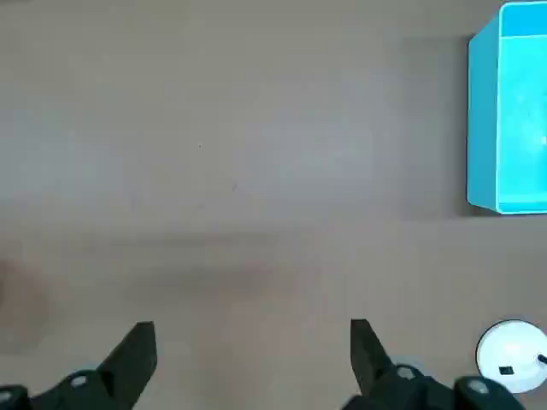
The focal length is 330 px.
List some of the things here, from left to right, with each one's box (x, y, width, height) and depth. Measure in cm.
blue plastic bin: [467, 2, 80, 212]; 59.2 cm
white round device: [476, 320, 71, 73]; 60.9 cm

